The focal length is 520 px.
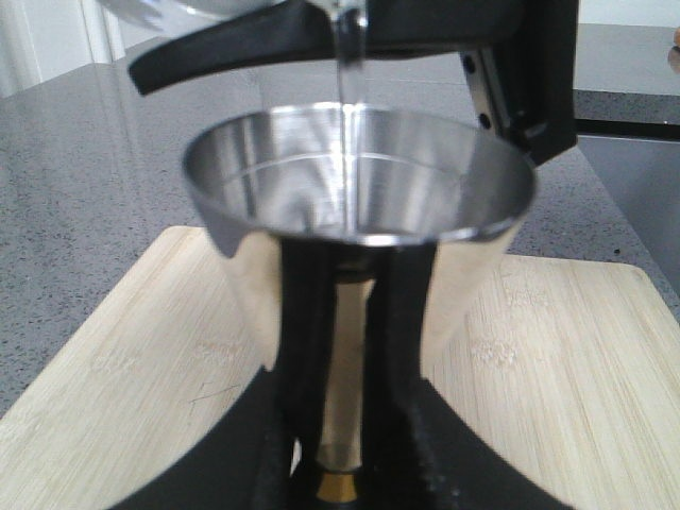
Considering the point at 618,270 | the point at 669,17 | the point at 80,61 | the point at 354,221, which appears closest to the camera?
the point at 354,221

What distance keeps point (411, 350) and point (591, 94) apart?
0.723m

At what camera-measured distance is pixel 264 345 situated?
74 mm

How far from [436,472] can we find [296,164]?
55 mm

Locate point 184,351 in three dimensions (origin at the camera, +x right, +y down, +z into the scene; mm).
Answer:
(-69, 52, 233)

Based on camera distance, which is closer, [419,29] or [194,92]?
[419,29]

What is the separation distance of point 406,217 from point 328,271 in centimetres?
4.6

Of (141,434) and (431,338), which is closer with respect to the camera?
(431,338)

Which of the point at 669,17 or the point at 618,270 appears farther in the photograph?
the point at 669,17

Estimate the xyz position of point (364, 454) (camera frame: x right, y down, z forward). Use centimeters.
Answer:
(0.4, 3.6, 8.5)

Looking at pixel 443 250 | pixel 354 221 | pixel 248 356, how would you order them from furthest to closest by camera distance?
pixel 248 356 > pixel 354 221 > pixel 443 250

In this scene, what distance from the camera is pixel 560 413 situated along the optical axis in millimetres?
205

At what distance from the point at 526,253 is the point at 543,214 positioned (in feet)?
0.205

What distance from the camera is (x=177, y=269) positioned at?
287mm

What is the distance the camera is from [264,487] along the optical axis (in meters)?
0.064

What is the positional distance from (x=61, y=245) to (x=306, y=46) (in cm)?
29.9

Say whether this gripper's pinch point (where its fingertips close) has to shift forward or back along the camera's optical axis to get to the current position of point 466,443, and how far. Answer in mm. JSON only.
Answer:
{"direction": "back", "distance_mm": 40}

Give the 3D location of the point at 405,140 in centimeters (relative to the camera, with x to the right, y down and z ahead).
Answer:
(1.2, -1.7, 9.8)

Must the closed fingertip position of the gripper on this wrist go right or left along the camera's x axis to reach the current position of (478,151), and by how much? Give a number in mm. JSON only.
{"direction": "right", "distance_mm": 25}

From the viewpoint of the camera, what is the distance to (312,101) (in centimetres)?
62.7

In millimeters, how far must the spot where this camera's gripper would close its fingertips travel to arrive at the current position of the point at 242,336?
134

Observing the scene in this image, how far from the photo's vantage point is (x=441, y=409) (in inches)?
3.35

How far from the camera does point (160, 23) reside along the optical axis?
0.104 m

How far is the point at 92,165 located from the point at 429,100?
0.384 m

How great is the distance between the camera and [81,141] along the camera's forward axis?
1.627 feet

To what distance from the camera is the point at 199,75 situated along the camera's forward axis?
9.9 centimetres

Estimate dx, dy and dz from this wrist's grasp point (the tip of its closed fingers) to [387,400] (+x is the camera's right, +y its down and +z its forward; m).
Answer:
(0.007, -0.009, -0.041)
